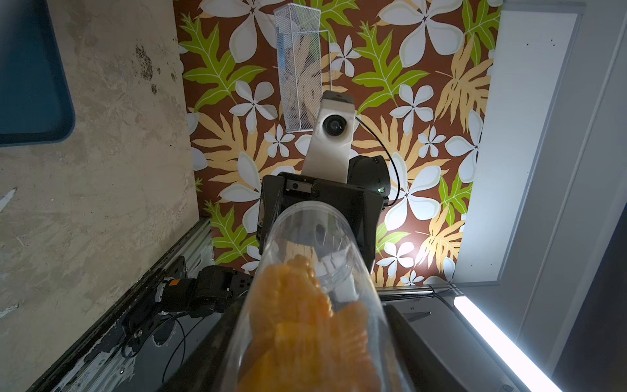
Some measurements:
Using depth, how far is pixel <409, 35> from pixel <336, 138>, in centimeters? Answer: Roughly 66.4 cm in a straight line.
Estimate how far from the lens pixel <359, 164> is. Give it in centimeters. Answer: The camera is 31.3 cm from pixel <359, 164>.
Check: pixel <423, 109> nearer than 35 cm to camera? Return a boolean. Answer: false
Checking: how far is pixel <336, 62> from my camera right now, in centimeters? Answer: Roughly 66.0 cm.
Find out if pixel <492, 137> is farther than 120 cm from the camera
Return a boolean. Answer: false
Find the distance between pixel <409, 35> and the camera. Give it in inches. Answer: I'd estimate 26.0 in.
